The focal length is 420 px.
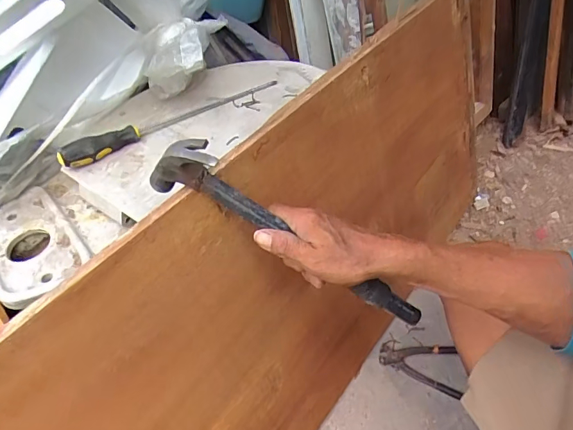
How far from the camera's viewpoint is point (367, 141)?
2.139 ft

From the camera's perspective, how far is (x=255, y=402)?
0.561m

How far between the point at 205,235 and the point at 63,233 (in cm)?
23.7

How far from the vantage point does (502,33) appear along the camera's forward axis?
1.252 m

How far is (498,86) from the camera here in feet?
4.323

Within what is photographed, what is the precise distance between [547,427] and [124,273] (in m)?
0.448

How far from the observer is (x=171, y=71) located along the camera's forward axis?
1.912 ft

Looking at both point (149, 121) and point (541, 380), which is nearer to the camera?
point (541, 380)

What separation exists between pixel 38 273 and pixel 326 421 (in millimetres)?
500

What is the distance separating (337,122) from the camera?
0.568 meters

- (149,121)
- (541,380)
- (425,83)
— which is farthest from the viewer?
(425,83)

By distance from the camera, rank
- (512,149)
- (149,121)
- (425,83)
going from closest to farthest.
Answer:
(149,121) → (425,83) → (512,149)

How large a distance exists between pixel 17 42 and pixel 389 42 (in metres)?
0.503

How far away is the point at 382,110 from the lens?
0.661 m

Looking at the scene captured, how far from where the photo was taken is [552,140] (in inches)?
49.82

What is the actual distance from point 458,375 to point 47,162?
0.755m

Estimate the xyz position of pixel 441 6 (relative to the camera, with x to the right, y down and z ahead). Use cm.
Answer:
(27.1, -36.5, 74.4)

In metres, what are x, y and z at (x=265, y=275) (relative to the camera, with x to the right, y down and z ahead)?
(-0.025, 0.074, 0.522)

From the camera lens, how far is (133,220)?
1.734 feet

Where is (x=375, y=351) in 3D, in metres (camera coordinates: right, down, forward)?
(0.165, 0.253, 0.787)

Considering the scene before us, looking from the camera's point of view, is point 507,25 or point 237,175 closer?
point 237,175

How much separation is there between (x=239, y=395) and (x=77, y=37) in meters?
0.564

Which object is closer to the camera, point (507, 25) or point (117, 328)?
point (117, 328)
